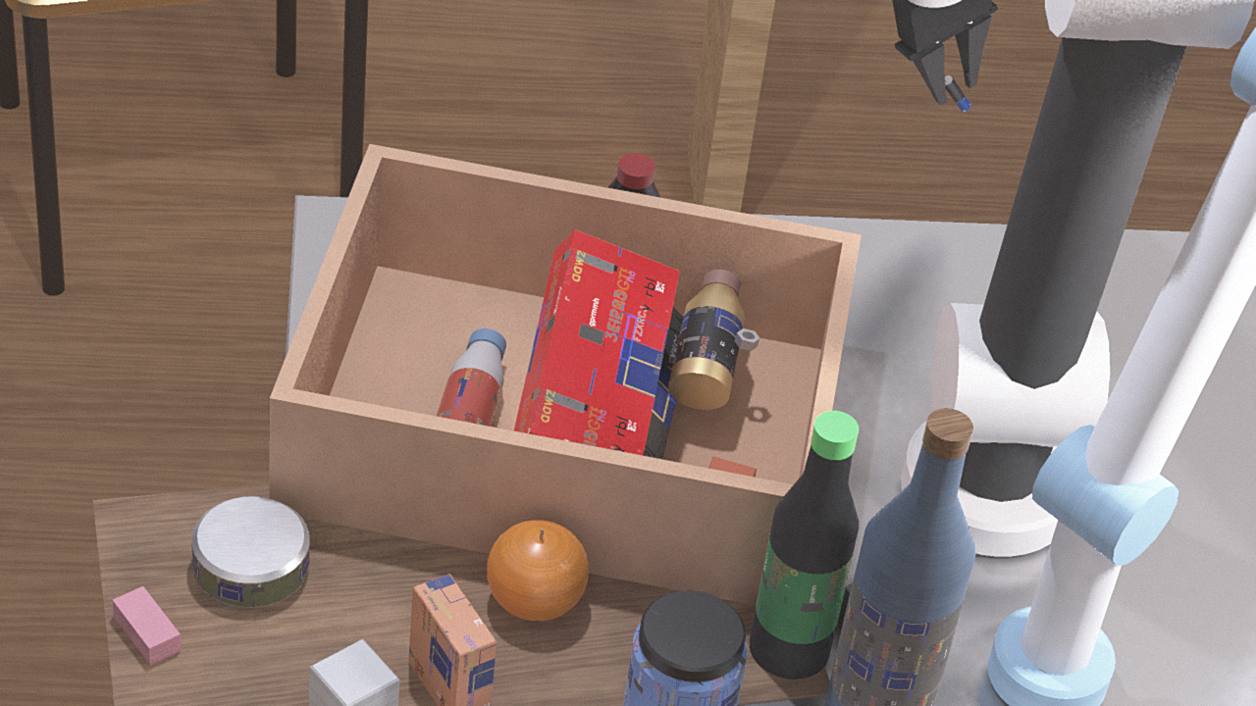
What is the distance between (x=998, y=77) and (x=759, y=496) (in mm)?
2072

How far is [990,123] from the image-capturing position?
3.782m

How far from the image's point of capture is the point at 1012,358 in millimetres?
1931

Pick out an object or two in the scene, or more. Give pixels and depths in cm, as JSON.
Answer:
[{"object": "box", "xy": [450, 645], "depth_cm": 182.0}, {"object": "bottle", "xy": [708, 343], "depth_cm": 206.2}]

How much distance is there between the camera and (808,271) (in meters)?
2.129

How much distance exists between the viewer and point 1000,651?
1.927 metres

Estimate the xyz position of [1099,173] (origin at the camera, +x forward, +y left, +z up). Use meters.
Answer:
(1.781, -0.315, 0.120)

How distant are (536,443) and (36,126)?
4.714 ft

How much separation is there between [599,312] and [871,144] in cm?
179.1

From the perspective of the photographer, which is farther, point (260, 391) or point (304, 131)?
point (304, 131)

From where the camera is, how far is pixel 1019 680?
6.268ft

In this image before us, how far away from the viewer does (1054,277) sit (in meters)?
1.861

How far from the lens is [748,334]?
6.822 ft

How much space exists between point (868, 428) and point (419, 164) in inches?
16.40

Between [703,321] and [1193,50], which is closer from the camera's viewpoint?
[703,321]

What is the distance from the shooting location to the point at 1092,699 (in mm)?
1916

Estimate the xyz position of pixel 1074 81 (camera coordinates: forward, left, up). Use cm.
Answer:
(174.0, -29.2, 17.7)

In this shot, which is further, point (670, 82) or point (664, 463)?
point (670, 82)
